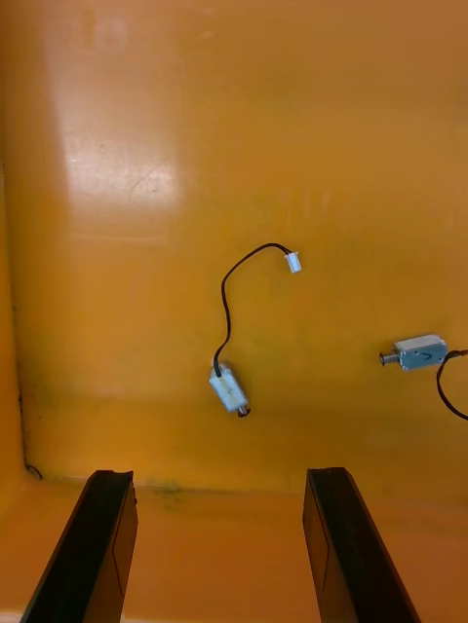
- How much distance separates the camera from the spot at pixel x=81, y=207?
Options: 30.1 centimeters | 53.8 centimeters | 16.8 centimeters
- 16.8 centimeters
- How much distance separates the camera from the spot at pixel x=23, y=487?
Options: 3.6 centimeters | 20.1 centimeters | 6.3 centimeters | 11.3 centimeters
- 20.1 centimeters
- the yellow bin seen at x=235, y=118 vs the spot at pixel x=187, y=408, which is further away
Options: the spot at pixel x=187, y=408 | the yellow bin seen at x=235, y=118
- the spot at pixel x=187, y=408
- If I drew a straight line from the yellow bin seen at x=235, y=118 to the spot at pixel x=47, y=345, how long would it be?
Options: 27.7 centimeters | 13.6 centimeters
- 13.6 centimeters
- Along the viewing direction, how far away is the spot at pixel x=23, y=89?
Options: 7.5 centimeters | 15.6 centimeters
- 15.6 centimeters
